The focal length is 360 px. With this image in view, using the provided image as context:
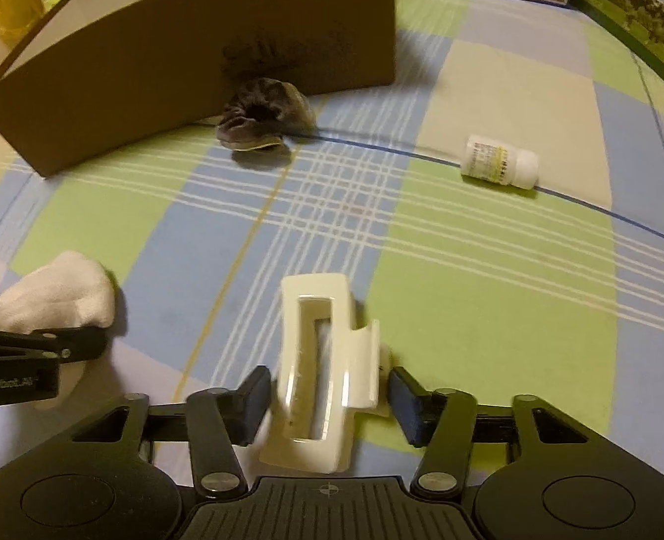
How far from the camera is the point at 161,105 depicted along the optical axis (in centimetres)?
25.0

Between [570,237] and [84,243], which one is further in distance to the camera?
[84,243]

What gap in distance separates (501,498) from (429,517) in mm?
14

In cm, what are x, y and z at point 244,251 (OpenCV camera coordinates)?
(-4.9, -1.1, 20.5)

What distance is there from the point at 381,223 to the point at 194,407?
0.145 metres

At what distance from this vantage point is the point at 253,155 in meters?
0.238

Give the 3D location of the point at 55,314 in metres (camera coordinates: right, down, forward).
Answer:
(-0.165, 0.024, 0.174)

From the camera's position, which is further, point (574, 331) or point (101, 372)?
point (101, 372)

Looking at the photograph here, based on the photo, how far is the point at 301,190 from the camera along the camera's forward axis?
219 millimetres

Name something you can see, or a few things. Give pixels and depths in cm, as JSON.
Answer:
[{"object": "cream hair clip", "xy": [325, 380], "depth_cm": 14.4}, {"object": "small white bottle", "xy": [500, 161], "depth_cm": 18.9}]

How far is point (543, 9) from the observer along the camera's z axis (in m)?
0.315

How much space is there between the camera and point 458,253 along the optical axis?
0.186m

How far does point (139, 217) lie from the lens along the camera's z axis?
0.227m

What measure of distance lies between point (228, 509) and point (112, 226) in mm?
238

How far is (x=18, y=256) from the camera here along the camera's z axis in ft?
0.752

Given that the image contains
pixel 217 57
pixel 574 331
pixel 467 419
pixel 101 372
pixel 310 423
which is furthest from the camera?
pixel 217 57

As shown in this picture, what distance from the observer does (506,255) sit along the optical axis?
18.2 cm

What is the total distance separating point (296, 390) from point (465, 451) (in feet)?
0.264
